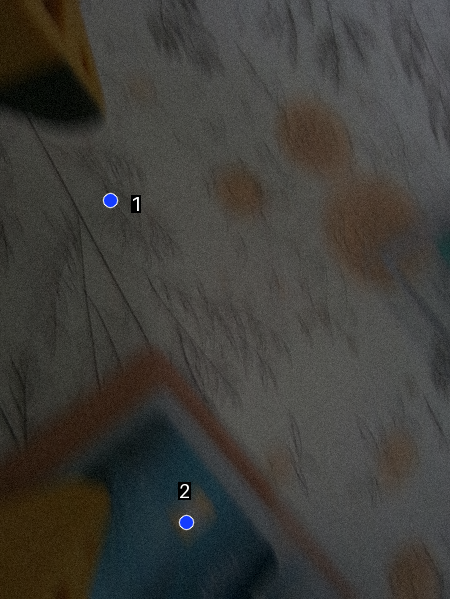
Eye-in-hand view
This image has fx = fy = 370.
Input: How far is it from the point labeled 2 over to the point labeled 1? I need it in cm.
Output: 9.8 cm
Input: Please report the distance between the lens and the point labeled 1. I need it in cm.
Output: 11.8 cm
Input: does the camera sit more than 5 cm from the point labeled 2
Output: yes
